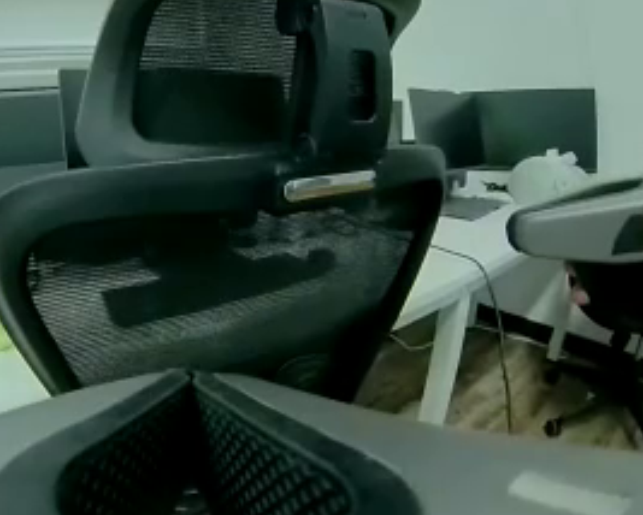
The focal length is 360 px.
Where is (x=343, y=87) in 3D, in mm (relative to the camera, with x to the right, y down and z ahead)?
(19, -108, 228)

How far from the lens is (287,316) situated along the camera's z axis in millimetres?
414

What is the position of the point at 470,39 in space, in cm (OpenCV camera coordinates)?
(87.8, -111.7, 183.0)

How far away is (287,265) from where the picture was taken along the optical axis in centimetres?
37.3

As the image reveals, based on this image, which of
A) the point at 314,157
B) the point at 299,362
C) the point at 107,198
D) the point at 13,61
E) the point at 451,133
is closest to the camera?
the point at 107,198

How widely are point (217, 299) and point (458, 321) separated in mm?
657

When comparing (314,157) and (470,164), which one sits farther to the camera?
(470,164)

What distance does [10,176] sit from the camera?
0.597 metres

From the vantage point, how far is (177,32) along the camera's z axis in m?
0.213

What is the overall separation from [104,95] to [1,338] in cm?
38.8

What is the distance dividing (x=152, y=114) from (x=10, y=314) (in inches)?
7.52

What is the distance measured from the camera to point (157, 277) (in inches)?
11.00

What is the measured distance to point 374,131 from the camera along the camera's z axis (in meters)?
0.258

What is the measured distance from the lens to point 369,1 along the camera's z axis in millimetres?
254

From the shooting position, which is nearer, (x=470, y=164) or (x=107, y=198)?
(x=107, y=198)

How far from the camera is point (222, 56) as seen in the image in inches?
9.36

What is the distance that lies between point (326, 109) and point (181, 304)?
0.207 meters

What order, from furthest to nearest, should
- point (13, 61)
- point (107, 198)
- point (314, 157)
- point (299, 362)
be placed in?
point (13, 61), point (299, 362), point (314, 157), point (107, 198)

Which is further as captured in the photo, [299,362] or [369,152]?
[299,362]

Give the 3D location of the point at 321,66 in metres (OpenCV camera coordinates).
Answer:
(0.006, -0.119, 0.215)

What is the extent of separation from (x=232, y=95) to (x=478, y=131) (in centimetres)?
165.5

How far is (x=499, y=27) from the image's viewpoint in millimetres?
1707

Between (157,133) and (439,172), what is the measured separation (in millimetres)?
320
